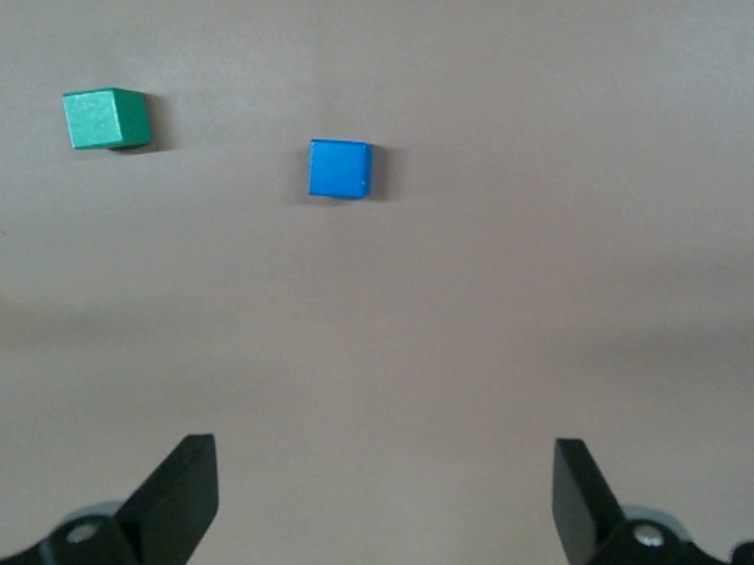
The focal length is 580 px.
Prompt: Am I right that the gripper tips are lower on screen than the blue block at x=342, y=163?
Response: yes

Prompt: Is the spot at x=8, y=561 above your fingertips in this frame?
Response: no

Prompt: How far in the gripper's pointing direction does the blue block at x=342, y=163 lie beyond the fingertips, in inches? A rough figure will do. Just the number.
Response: 14

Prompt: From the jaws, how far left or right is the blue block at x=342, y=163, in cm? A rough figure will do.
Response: 6 to the left

